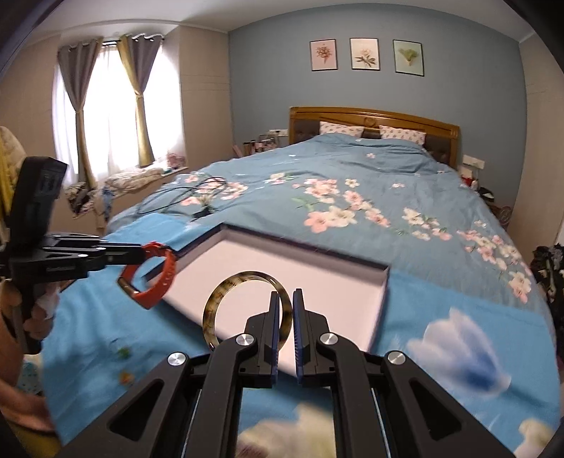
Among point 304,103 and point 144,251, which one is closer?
point 144,251

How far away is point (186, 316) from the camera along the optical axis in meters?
0.220

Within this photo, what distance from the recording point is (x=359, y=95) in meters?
1.835

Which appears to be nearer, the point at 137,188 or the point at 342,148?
the point at 342,148

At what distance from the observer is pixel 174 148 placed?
92.95 inches

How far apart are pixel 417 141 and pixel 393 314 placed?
6.250ft

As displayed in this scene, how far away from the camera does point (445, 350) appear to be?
0.168 metres

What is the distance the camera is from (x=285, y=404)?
0.149 m

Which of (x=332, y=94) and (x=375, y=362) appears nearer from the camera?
(x=375, y=362)

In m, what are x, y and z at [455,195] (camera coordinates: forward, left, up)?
(0.865, -0.899, 0.191)

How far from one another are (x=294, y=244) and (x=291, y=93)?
2452 millimetres

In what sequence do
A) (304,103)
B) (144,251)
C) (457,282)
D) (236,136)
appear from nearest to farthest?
(144,251)
(457,282)
(304,103)
(236,136)

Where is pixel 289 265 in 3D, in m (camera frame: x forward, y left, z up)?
(0.329, -0.012, -0.055)

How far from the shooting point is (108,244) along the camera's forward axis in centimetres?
16.6

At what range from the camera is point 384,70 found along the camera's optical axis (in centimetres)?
157.1

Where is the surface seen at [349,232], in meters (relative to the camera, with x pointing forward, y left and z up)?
(0.527, -0.167, -0.009)

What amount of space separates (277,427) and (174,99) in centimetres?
284.2

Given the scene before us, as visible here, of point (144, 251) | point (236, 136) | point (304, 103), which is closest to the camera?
point (144, 251)

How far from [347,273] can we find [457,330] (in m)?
0.183

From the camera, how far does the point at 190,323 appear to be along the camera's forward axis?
9.18 inches

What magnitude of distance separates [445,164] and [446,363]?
2.094 metres

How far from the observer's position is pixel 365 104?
1.855 metres

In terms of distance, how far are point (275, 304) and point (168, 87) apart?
2.941 metres
